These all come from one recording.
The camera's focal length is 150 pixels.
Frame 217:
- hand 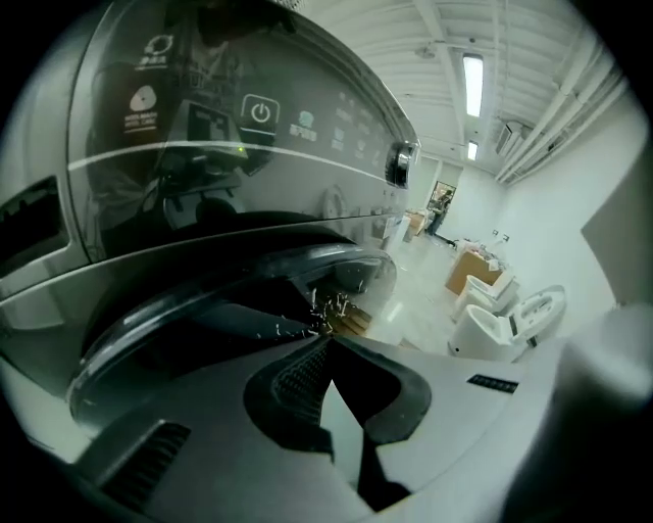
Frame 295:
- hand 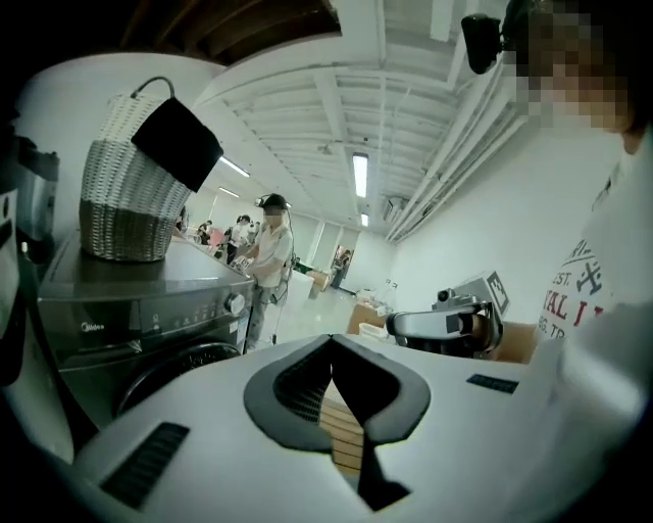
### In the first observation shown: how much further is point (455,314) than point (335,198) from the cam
~1.29 m

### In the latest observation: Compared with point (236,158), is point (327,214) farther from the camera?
Yep

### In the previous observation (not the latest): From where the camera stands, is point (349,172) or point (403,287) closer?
Point (349,172)

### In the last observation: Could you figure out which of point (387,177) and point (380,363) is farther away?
Point (387,177)

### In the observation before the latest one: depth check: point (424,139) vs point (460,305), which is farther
Point (424,139)

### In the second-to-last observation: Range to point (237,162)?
~0.06 m

